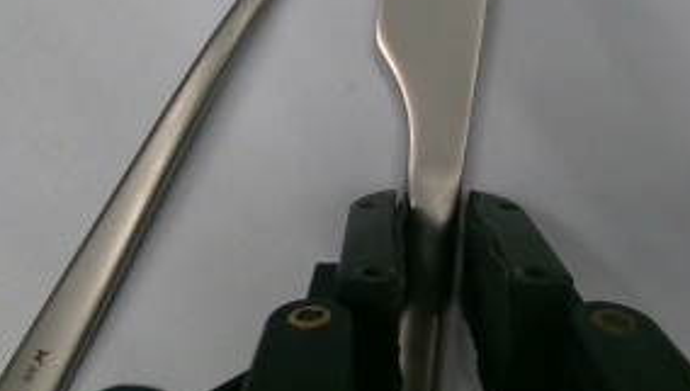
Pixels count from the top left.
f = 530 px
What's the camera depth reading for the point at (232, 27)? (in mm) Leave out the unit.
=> 108
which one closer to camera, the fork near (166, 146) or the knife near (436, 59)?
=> knife
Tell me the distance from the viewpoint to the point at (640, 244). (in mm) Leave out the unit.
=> 105
